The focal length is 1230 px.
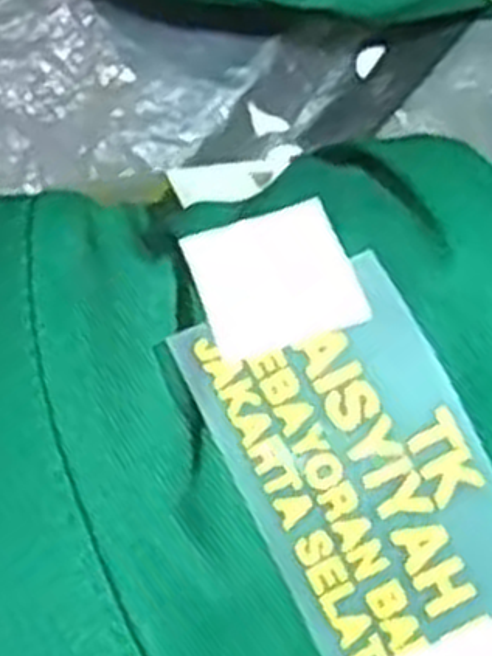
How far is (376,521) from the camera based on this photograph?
192 millimetres

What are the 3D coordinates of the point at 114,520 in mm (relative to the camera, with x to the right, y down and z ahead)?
(-20, 29, 189)

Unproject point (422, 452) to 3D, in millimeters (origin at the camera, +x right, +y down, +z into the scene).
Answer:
(27, 19, 193)

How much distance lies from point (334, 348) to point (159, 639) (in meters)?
0.051

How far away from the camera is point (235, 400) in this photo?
192mm

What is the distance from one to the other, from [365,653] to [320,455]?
0.030m

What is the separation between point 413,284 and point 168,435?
1.79 inches

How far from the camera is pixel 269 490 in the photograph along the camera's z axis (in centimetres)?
19.1

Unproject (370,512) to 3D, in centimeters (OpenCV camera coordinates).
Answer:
(1.9, 2.8, 19.2)

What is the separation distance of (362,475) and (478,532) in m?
0.019

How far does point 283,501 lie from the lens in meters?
0.191

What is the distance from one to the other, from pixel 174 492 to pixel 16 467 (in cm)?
2.5

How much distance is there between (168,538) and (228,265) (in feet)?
0.145

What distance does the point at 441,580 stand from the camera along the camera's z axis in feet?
0.633

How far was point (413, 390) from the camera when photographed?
0.194 m

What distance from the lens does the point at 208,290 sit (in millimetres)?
198

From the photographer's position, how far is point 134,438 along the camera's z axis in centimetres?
19.2

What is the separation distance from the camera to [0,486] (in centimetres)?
18.9
